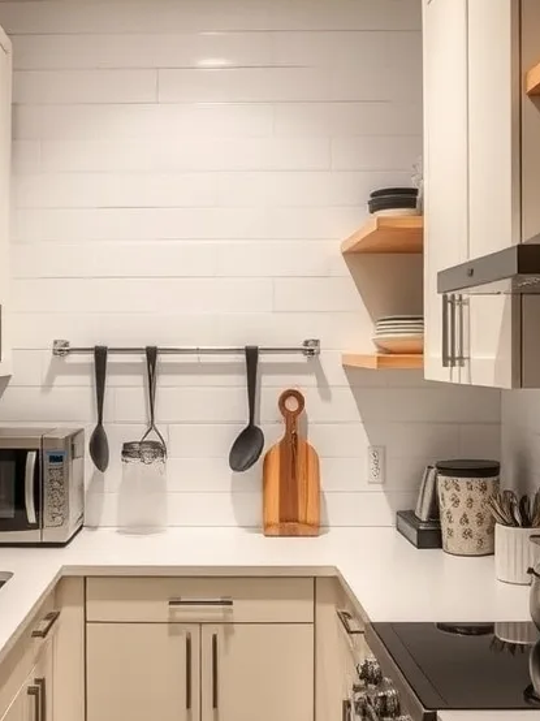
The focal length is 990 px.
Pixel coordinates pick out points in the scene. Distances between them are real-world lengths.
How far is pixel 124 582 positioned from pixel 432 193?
130 cm

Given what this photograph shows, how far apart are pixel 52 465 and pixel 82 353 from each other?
0.51m

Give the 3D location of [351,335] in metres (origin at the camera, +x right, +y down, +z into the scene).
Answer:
(0.26, -0.08, 3.26)

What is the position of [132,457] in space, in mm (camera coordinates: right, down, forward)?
(-436, 306, 3088)

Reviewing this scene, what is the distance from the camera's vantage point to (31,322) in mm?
3212

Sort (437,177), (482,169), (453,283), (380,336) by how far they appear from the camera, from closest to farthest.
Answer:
(453,283)
(482,169)
(437,177)
(380,336)

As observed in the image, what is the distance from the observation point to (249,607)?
267 centimetres

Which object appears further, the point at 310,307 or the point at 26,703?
the point at 310,307

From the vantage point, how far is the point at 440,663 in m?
1.85

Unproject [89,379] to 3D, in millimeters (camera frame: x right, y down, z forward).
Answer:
(-596, 62, 3216)

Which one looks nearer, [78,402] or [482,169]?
[482,169]

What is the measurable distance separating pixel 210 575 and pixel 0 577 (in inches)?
22.0

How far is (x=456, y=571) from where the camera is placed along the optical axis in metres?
2.64

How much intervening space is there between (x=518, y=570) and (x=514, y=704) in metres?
0.91

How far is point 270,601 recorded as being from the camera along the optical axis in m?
2.67

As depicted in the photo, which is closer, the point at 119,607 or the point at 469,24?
the point at 469,24

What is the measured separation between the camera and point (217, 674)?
266cm

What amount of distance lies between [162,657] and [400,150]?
5.81 ft

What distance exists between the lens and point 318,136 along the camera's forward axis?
10.7 ft

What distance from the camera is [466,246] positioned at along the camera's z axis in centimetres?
218

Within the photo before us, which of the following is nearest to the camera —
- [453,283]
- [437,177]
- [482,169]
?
[453,283]

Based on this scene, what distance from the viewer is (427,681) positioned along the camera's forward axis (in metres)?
1.75

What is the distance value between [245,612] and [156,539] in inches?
17.8
